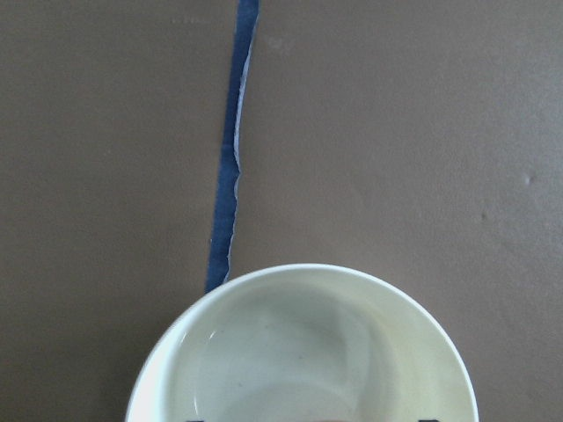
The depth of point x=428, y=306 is 19.0cm.
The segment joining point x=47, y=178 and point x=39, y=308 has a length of 5.7cm.
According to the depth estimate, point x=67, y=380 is 17.8cm from the camera.
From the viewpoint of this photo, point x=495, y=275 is 19.3cm away.
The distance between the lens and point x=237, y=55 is 18.8cm.
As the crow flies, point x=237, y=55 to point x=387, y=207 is 9.9cm.
